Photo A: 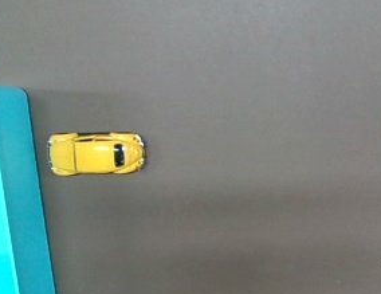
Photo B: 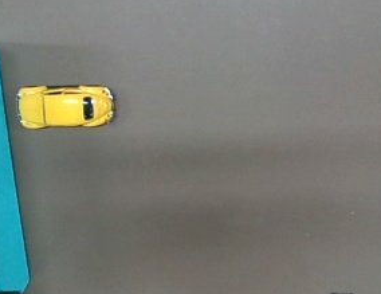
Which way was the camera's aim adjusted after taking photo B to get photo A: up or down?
up

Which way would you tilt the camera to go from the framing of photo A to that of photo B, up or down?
down

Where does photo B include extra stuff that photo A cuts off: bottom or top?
bottom

